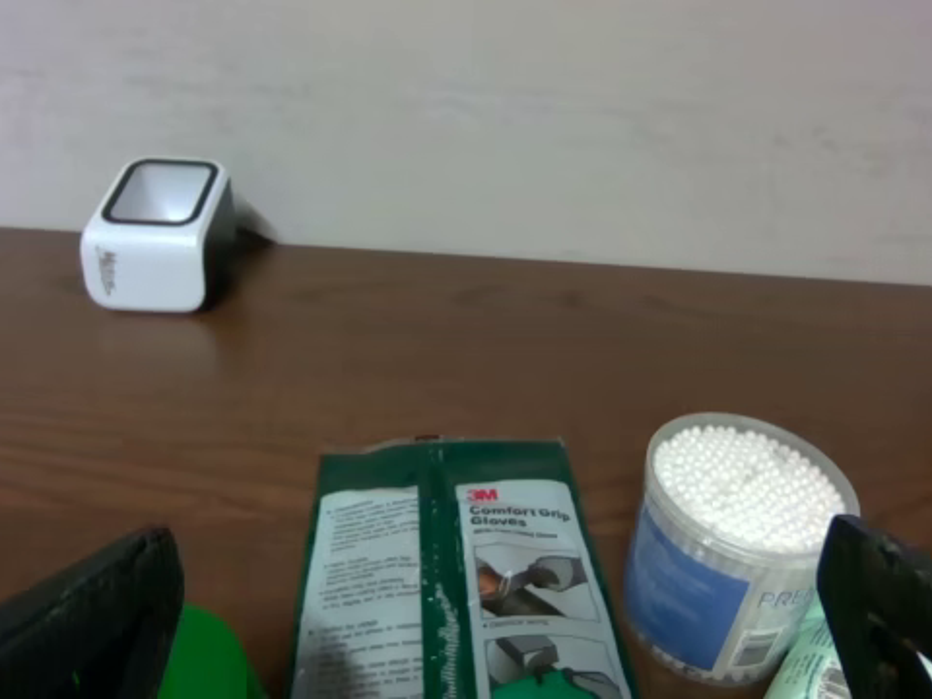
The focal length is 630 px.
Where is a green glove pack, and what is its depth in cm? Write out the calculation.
Pixel: (453, 608)
Opposite edges: (303, 569), (599, 569)
Apparent span = 599 - 303 = 296 px
Real span ≈ 13.4 cm
Depth = focal length · real span / apparent span = 630 · 13.4 / 296 = 28.5 cm
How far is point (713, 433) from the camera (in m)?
0.271
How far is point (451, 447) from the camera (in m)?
0.358
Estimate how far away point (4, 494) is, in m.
0.314
